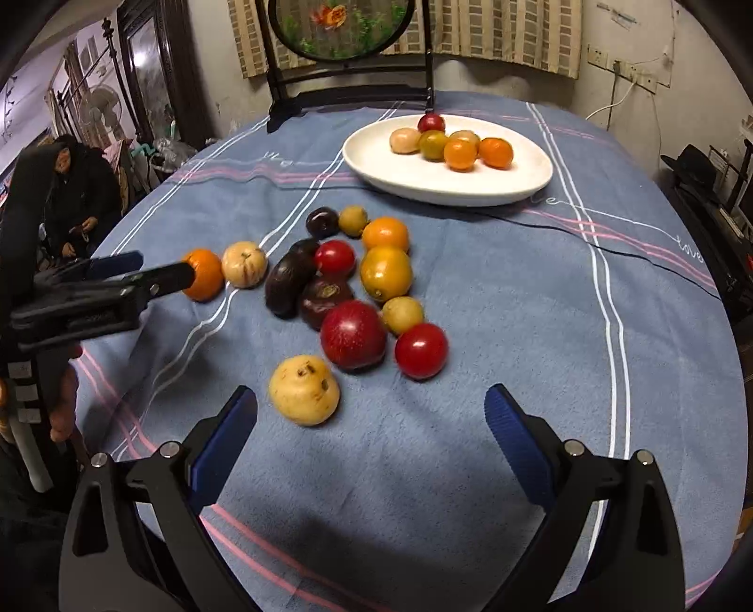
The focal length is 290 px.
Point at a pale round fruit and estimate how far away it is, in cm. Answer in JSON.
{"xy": [304, 391], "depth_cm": 14.1}
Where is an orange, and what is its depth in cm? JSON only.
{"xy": [207, 266], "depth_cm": 21.6}
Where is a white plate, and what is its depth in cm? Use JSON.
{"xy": [482, 181], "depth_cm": 29.0}
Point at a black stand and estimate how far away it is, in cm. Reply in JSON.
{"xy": [286, 107], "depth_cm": 52.8}
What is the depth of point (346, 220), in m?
0.25
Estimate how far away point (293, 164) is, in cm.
37.1
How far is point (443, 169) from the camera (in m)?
0.31
